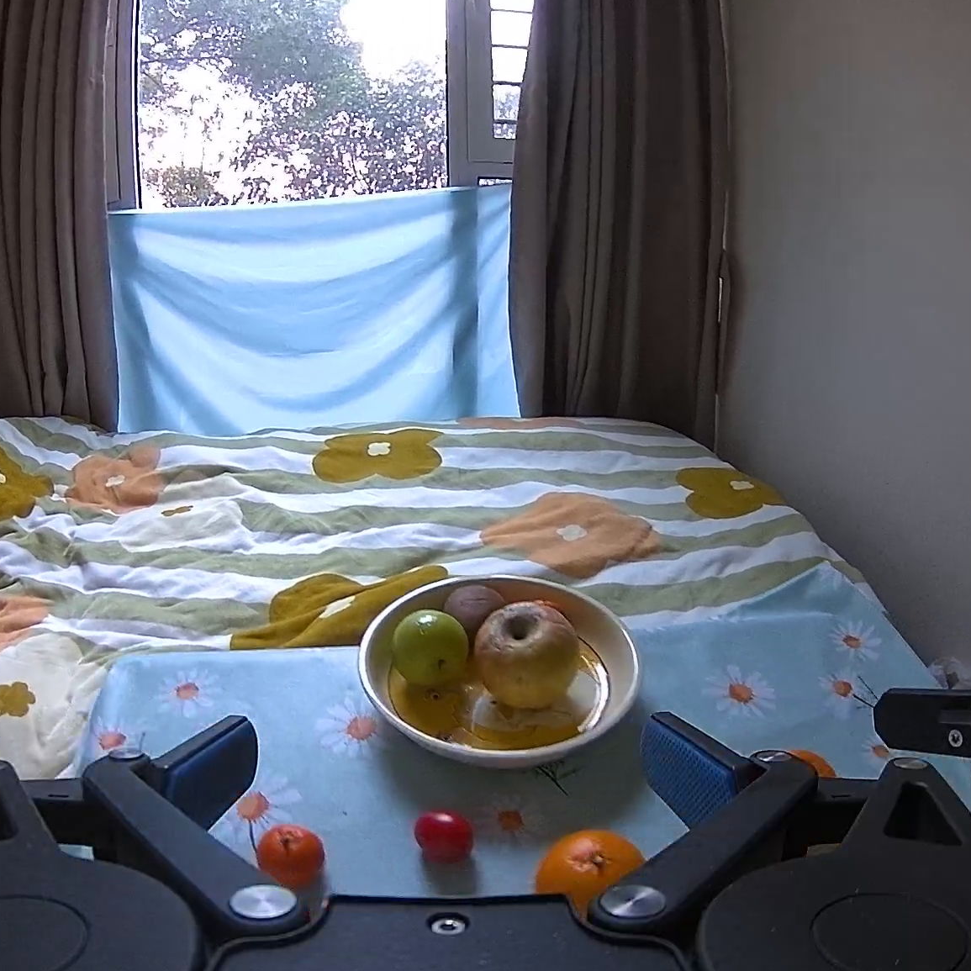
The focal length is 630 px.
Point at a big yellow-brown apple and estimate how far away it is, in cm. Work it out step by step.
Position in the image: (530, 657)
Endpoints: (473, 655), (580, 655)
Apparent span = 580 - 473 = 107 px
Physical span ≈ 7.0 cm
Depth = focal length × physical span / apparent span = 630 × 7.0 / 107 = 41.2 cm
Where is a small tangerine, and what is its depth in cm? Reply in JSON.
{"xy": [288, 851], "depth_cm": 30.7}
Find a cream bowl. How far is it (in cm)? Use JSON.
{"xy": [619, 670], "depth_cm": 44.2}
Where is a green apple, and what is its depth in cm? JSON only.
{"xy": [430, 646], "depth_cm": 42.8}
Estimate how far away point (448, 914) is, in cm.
6.2
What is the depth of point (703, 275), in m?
1.377
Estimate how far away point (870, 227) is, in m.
0.832
